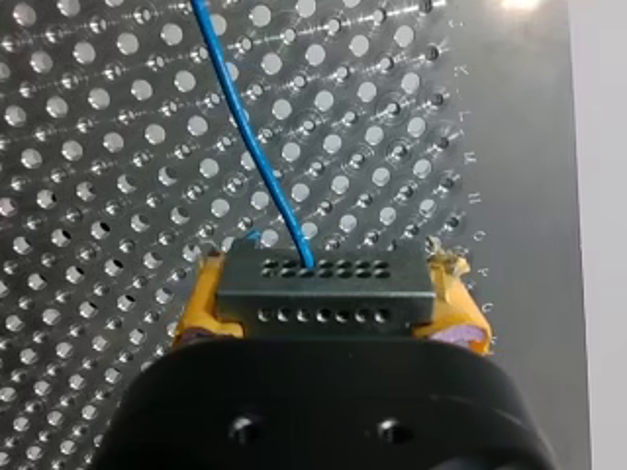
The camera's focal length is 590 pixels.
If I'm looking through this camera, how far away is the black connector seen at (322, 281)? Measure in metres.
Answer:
0.120 m
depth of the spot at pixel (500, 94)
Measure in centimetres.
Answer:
26.8 cm
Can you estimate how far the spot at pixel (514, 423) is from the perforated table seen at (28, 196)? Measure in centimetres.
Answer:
26.9 cm
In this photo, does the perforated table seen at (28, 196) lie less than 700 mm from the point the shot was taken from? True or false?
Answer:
true
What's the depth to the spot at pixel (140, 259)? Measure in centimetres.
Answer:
29.5 cm
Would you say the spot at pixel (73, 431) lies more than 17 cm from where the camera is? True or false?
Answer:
true
